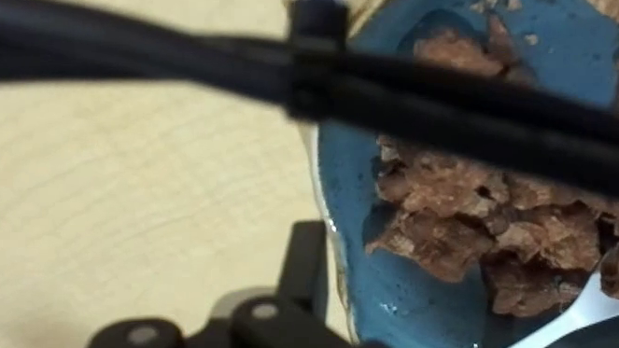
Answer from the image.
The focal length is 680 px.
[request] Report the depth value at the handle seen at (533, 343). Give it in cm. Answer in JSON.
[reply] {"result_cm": 27.7}
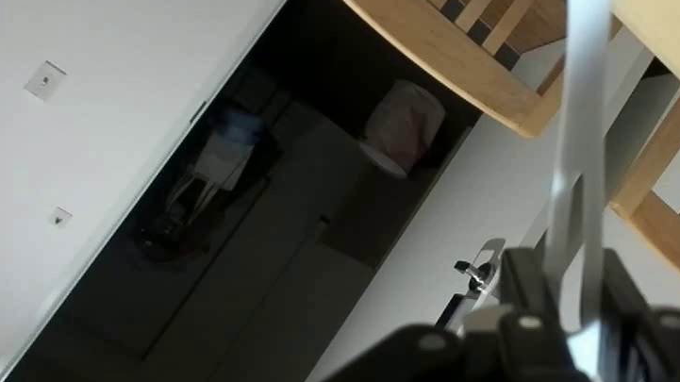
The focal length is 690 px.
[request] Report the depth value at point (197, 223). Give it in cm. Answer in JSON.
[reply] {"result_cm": 385.6}
